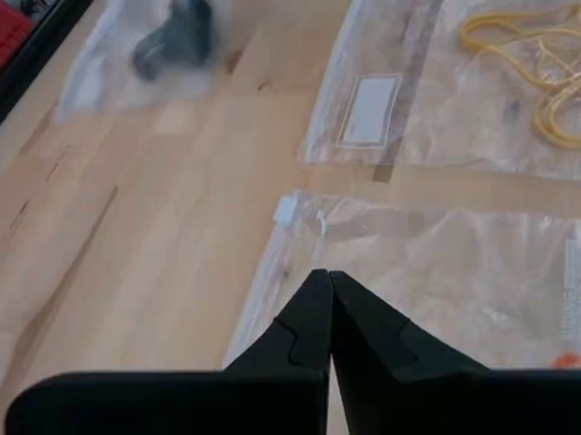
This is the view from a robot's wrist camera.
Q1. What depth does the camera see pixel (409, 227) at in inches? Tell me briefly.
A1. Maybe 7 inches.

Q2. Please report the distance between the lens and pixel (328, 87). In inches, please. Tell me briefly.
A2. 10 inches, roughly.

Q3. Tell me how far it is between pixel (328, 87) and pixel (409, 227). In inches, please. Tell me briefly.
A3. Roughly 4 inches in a straight line.

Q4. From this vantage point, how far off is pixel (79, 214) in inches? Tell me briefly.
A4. About 10 inches.

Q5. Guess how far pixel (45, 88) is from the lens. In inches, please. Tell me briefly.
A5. The camera is 14 inches from pixel (45, 88).

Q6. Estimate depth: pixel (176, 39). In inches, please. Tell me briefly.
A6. About 13 inches from the camera.

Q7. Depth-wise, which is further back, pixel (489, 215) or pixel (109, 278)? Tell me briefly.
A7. Pixel (109, 278) sits farther back.

